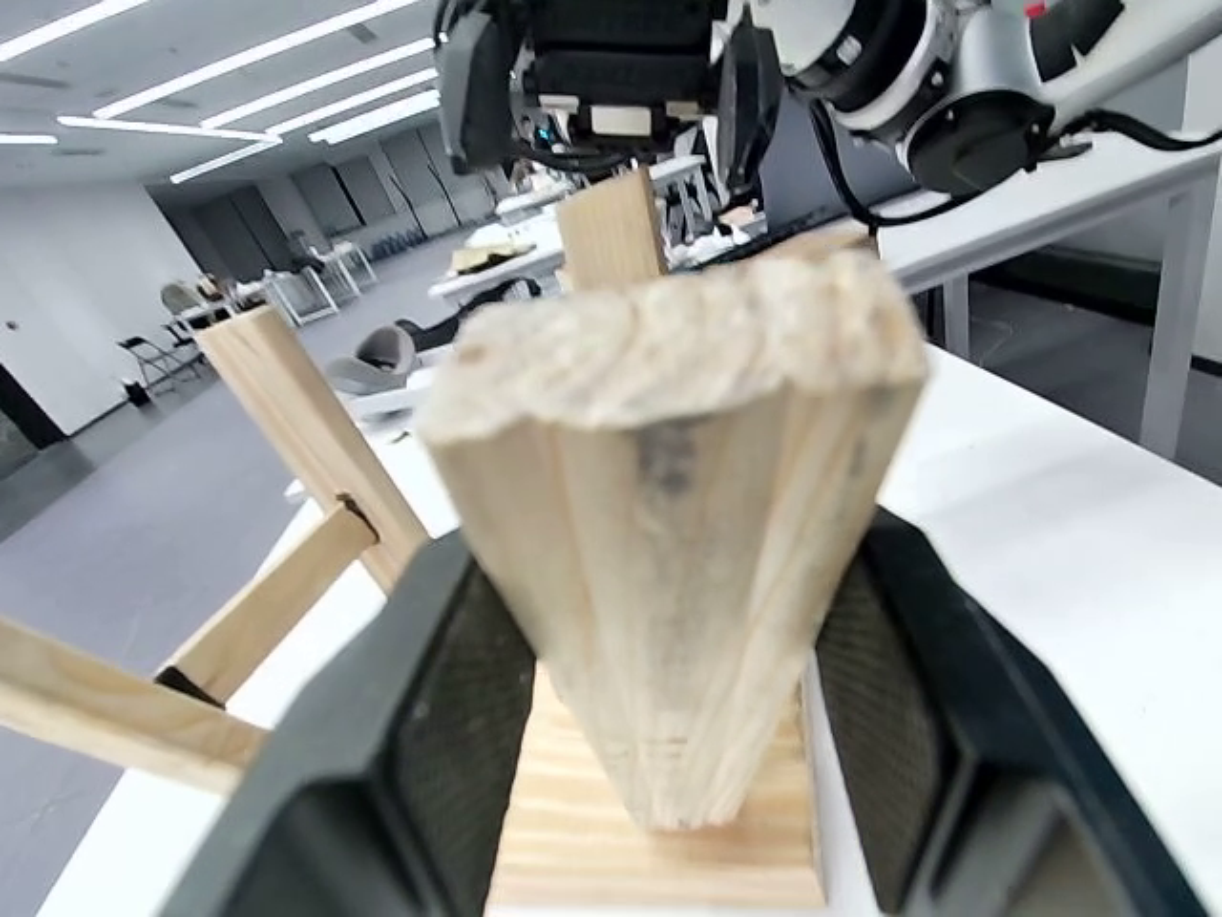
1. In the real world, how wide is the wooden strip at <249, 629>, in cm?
2 centimeters
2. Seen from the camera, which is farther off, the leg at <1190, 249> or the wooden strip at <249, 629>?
The leg
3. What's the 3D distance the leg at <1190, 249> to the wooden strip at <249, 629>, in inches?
44 inches
